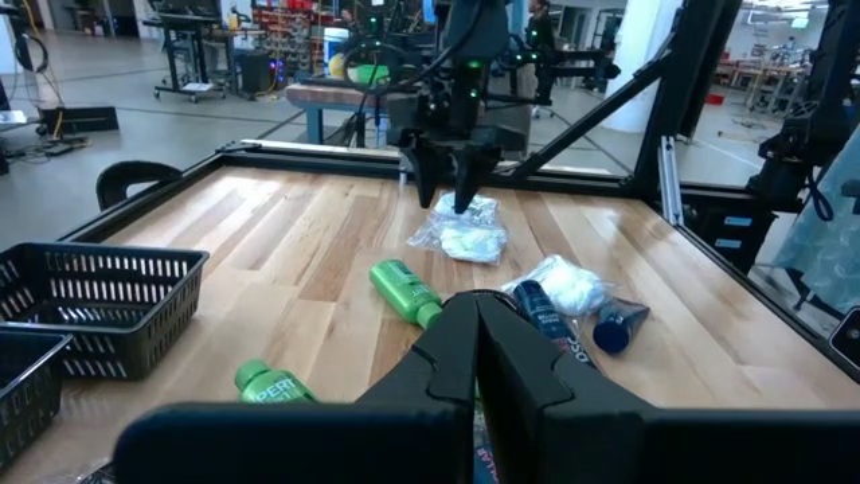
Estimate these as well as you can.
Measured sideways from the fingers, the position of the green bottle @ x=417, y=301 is one inch left.
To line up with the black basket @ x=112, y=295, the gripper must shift left.
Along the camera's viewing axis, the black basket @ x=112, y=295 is fifteen inches out.
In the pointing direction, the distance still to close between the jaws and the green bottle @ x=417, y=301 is ten inches.
